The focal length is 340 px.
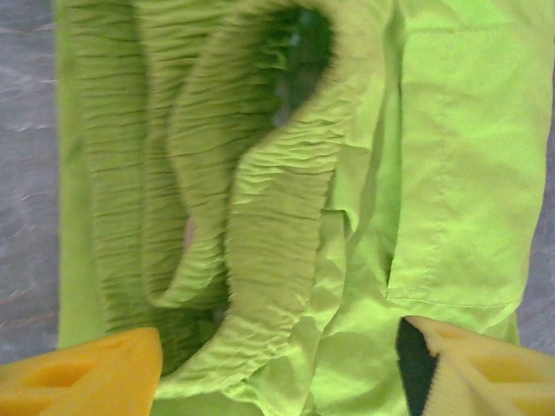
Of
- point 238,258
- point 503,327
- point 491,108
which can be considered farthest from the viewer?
point 503,327

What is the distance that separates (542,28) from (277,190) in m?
0.151

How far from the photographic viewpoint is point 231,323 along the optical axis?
0.429ft

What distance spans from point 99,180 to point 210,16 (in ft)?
0.265

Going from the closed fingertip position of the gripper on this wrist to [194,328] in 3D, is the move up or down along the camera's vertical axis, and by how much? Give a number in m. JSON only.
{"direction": "down", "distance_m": 0.025}

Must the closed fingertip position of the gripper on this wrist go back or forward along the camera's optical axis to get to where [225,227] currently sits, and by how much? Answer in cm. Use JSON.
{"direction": "forward", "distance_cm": 4.0}

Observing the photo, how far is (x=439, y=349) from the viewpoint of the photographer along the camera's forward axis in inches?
2.82

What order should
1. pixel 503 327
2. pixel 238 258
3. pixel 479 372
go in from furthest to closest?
pixel 503 327, pixel 238 258, pixel 479 372

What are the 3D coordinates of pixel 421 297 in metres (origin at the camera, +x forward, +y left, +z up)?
(0.178, -0.078, -0.047)

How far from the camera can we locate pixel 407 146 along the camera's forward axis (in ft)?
0.545

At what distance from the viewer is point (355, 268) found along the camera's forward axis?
0.181m

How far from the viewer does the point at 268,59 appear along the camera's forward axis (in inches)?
5.40

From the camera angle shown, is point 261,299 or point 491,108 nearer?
point 261,299

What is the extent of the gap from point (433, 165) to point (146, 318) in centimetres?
15.4

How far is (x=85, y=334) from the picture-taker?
6.53 inches

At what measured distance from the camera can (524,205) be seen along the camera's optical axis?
169 millimetres

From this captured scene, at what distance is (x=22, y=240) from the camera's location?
16.5 cm

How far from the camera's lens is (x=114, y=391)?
0.069 m

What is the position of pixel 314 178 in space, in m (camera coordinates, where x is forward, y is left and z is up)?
(0.141, -0.017, 0.012)

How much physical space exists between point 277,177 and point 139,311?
0.292 feet

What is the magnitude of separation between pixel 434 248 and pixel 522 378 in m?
0.112

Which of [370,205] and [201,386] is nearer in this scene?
[201,386]

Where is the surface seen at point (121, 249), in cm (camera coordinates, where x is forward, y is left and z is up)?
(15.1, 6.8, -1.8)

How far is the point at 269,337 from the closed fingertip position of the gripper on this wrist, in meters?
0.051

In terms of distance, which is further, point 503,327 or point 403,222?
point 503,327

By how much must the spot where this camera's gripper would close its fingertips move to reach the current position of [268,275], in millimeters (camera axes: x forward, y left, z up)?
(42, 3, 8)
